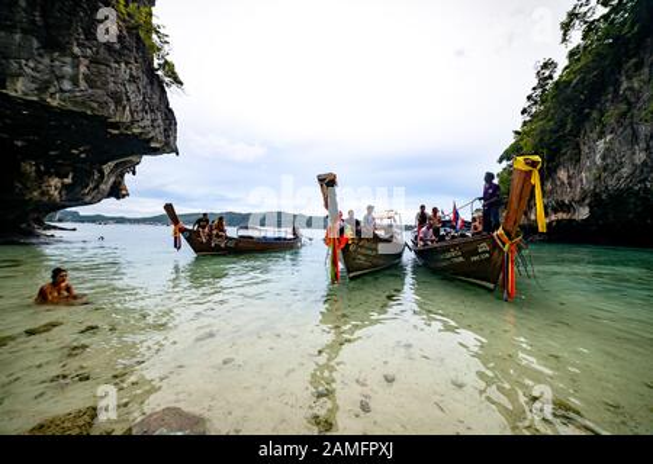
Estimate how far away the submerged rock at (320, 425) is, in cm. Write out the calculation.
Endpoints: (310, 423), (334, 423)
True span ≈ 21.6 cm
Span in pixels = 334 − 310 = 24 px
Focal length ≈ 250 px
Depth = focal length × true span / span in pixels = 250 × 21.6 / 24 = 225.0 cm
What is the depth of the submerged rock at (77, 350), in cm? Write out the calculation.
Endpoints: (67, 354), (89, 345)
True span ≈ 32.7 cm
Span in pixels = √((89 − 67)² + (354 − 345)²) = 24 px
Depth = focal length × true span / span in pixels = 250 × 32.7 / 24 = 340.6 cm
